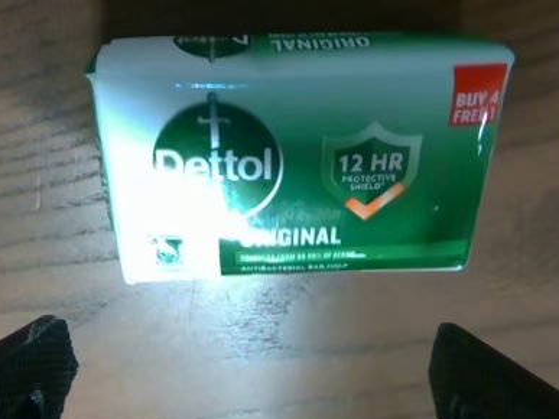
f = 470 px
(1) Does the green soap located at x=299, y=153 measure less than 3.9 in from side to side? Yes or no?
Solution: yes
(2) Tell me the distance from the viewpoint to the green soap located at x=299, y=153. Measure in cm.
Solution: around 10 cm
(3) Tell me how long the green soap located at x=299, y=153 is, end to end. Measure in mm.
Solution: around 85 mm
